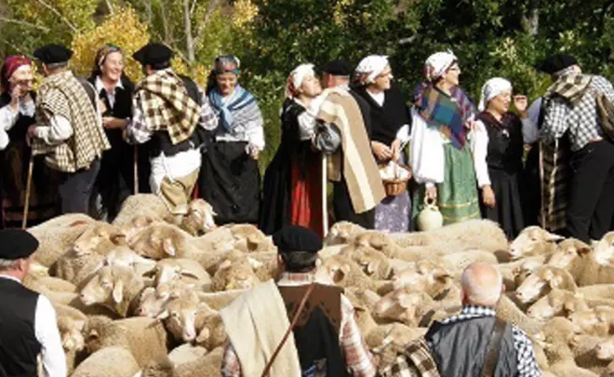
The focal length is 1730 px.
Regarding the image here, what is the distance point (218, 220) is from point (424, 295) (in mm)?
3839

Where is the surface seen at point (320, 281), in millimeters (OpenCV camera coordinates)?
(73, 501, 9290)

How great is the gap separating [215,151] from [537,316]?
14.6 ft

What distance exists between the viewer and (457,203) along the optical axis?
48.0 ft

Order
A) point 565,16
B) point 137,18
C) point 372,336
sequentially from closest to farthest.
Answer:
1. point 372,336
2. point 565,16
3. point 137,18

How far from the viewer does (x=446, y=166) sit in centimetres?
1457

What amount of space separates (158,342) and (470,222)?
4.22 m

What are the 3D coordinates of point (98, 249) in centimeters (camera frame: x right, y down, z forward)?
(-154, 45, 1275)

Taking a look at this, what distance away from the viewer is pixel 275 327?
26.3ft

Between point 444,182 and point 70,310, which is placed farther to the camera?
point 444,182

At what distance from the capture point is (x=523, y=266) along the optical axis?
12.6 m

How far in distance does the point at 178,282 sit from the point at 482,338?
4078 mm

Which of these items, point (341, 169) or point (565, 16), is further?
point (565, 16)

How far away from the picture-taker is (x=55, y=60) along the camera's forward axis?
14.5 meters

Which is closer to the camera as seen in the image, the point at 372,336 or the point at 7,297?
the point at 7,297

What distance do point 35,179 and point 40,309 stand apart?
6792 millimetres

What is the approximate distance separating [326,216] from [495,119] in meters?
1.77

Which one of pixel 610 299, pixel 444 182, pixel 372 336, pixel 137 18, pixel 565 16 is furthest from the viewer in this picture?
pixel 137 18

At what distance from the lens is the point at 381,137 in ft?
48.0

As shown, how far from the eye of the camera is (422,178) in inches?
574

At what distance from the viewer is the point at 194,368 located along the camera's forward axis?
33.0 ft

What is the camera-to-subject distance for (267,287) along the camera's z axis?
8090mm

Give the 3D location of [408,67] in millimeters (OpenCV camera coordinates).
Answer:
(1245, -1478, 21076)
